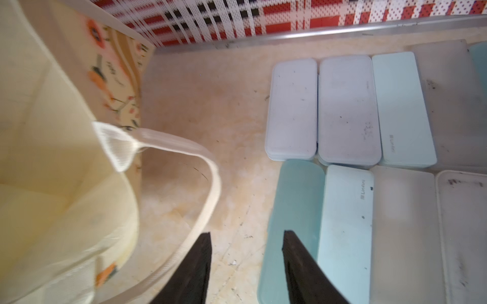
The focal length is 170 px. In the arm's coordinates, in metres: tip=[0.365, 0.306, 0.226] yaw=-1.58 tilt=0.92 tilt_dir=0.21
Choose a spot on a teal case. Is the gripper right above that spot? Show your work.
Teal case: pixel (295, 200)
Where the gripper would land: (281, 237)
Error right in the picture ≈ 0.028 m
Error up in the picture ≈ 0.052 m
Picture right, in the arm's axes = (cos(yaw), sin(yaw)) = (cos(-1.58), sin(-1.58)) = (-0.009, -1.000)
Picture up, in the arm's axes = (-sin(yaw), cos(yaw)) = (1.000, -0.009)
Move = error right × picture right + error up × picture up = 0.028 × (-0.009, -1.000) + 0.052 × (1.000, -0.009) = (0.052, -0.028) m
Target = tip + move = (0.365, 0.306) + (0.052, -0.028) = (0.417, 0.278) m
Distance to move = √(0.052² + (-0.028)²) = 0.059 m
Lined up (within 0.02 m)? 0.059 ≥ 0.02, so no
